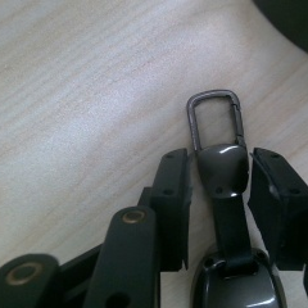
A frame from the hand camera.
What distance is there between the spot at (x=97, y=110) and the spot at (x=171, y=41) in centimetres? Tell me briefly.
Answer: Approximately 4.0 centimeters.
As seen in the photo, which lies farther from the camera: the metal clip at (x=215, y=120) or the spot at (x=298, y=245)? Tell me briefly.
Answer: The metal clip at (x=215, y=120), I'd say.
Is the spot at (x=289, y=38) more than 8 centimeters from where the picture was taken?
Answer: Yes
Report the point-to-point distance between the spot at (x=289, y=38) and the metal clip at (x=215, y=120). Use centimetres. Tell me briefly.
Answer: About 4.4 centimeters, straight-line.
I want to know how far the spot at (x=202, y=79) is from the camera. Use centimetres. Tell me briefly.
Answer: I'd say 11.0 centimeters.
